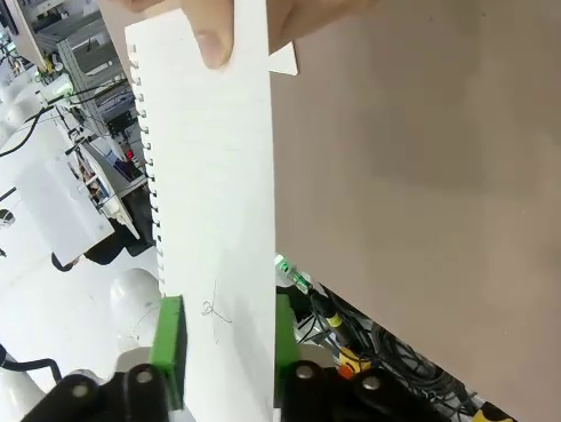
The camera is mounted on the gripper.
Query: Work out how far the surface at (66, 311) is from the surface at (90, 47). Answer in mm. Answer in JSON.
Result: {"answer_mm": 1823}
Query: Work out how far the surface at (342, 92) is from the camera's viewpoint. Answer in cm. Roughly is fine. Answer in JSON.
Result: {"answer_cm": 31}
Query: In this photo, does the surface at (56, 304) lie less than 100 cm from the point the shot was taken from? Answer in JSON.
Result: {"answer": false}
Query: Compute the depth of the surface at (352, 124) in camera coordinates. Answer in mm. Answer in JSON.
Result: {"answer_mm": 326}
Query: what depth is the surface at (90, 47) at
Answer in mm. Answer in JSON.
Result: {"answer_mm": 1962}
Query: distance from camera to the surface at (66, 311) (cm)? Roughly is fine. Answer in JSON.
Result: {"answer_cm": 264}
